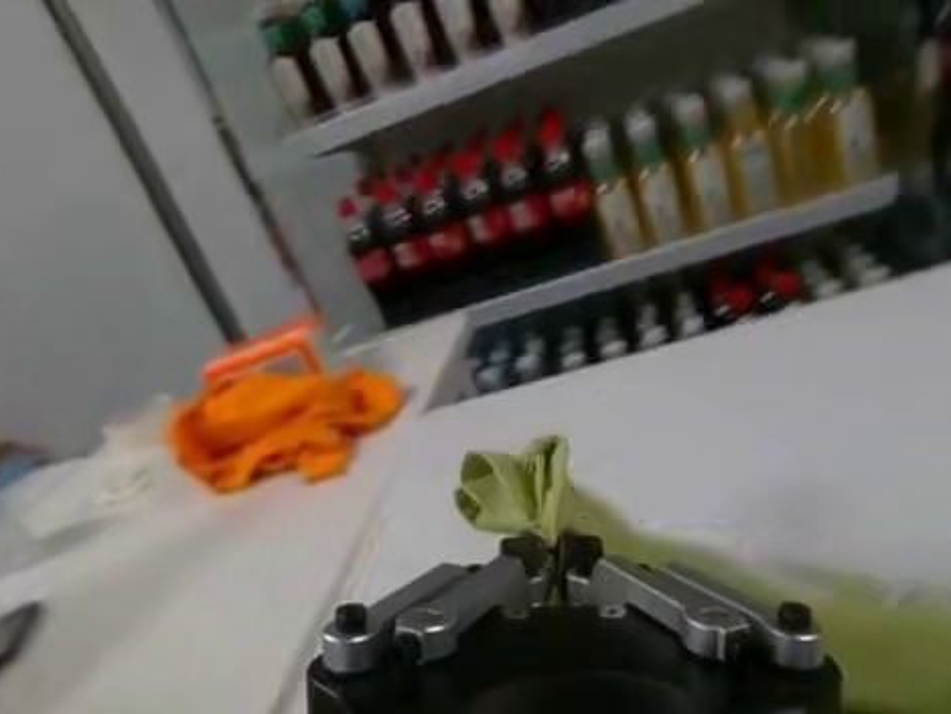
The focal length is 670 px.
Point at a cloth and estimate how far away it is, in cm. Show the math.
Position in the image: (272, 422)
Edges: (171, 442), (398, 410)
Span in pixels = √((398 − 171)² + (442 − 410)²) = 229 px
Physical span ≈ 23.7 cm
Distance from the camera = focal length × physical span ÷ span in pixels = 670 × 23.7 ÷ 229 = 69.3 cm
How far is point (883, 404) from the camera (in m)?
0.430
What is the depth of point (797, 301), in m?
1.083
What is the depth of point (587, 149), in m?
1.036
